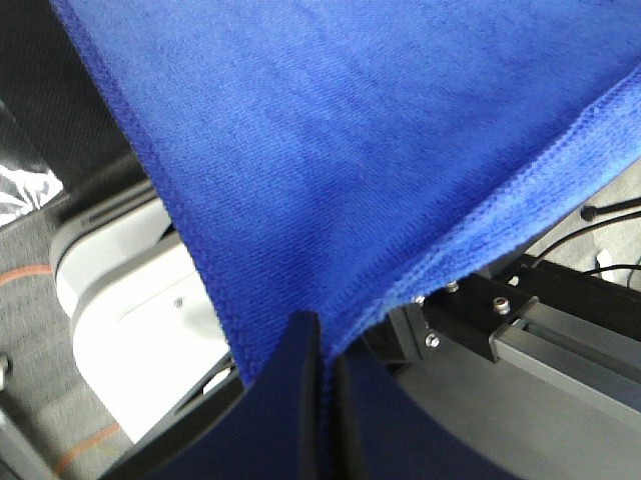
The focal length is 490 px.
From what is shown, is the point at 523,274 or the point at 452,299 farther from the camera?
the point at 523,274

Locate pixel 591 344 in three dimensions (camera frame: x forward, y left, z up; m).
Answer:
(0.283, -0.154, -0.072)

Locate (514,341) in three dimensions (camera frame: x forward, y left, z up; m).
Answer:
(0.302, -0.118, -0.075)

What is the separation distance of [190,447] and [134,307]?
488 millimetres

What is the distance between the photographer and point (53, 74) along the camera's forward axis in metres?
0.246

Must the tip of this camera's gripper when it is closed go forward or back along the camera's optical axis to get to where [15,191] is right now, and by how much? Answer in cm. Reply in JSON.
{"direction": "forward", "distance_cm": 12.1}

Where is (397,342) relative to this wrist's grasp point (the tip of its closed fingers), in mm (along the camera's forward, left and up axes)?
(240, -57, -59)

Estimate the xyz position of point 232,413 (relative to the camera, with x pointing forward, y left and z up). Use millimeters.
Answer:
(75, 13, -30)

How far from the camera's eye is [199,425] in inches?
13.41

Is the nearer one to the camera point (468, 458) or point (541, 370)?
point (468, 458)

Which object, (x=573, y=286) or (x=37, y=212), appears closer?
(x=37, y=212)

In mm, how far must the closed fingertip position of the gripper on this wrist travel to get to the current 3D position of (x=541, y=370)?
217

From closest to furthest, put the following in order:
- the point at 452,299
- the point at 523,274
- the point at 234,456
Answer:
the point at 234,456 < the point at 452,299 < the point at 523,274

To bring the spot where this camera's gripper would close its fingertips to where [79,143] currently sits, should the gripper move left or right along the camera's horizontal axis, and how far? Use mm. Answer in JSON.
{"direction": "left", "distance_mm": 126}

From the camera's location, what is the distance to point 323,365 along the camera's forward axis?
9.8cm

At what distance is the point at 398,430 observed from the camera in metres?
0.071

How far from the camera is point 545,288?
1.511 feet

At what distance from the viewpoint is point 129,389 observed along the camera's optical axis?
0.537 meters

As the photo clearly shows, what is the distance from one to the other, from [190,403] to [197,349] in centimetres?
17.8

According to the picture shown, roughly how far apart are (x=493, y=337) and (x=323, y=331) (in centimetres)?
23.7

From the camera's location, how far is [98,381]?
0.520 metres

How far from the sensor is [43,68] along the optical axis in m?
0.242

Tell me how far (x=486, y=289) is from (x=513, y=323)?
32 millimetres

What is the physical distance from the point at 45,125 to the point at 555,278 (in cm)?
43.4

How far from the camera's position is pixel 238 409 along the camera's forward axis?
0.251ft

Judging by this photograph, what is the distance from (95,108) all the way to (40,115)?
0.089 feet

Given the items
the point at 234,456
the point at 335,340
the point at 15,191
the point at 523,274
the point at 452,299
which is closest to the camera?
the point at 234,456
